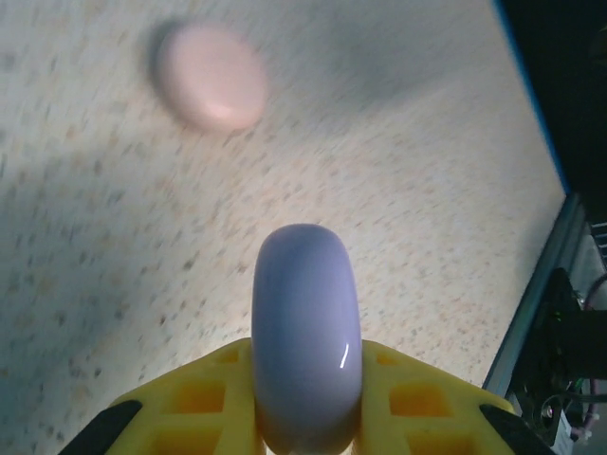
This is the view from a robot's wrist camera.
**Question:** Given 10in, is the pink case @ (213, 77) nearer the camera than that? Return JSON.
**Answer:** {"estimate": true}

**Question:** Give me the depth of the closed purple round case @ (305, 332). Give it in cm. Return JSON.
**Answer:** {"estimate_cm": 6.0}

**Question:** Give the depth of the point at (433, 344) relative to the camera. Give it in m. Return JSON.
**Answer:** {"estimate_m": 0.242}

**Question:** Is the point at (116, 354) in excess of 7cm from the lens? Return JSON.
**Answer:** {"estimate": true}

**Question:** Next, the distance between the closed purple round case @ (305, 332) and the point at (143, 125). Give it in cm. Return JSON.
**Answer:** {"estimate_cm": 12.2}

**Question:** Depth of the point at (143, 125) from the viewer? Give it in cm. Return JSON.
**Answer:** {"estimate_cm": 14.6}

